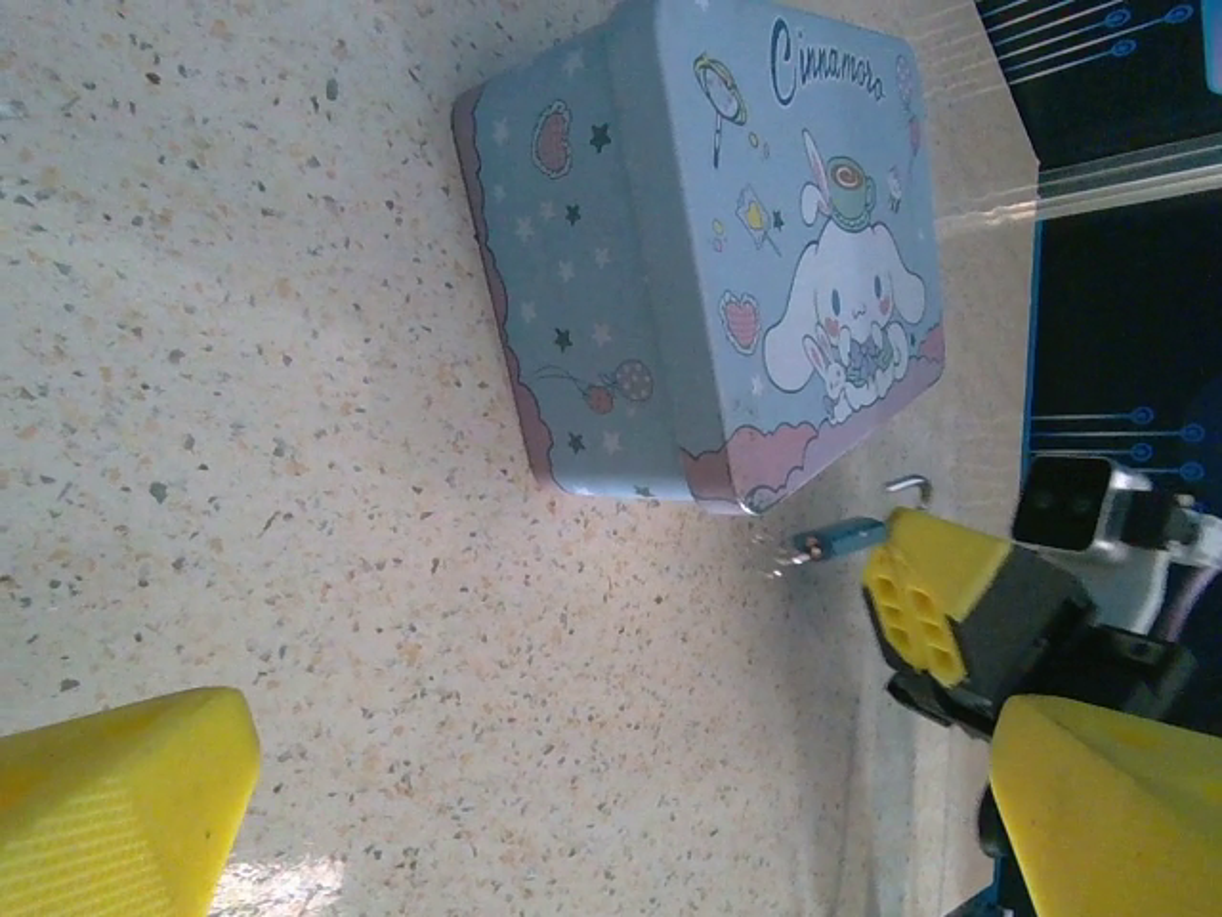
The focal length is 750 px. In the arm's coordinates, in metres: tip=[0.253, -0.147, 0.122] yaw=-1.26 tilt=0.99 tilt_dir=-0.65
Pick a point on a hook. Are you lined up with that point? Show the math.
Hook: at (909, 484)
Going straight down, the gripper lands at: (230, 619)
Offset right in the image ≈ 0.423 m
Offset up in the image ≈ 0.029 m
Image right, in the arm's axes = (cos(yaw), sin(yaw)) = (cos(-1.26), sin(-1.26)) = (0.306, -0.952)
Image up, in the arm's axes = (-sin(yaw), cos(yaw)) = (0.952, 0.306)
Move = offset right * image right + offset up * image up = 0.423 * (0.306, -0.952) + 0.029 * (0.952, 0.306) = (0.157, -0.394) m
Goal = tip + move = (0.253, -0.147) + (0.157, -0.394) = (0.410, -0.541) m
Length of the move = sqrt(0.157^2 + (-0.394)^2) = 0.424 m
Lined up (within 0.02 m)? 0.424 >= 0.02, so no
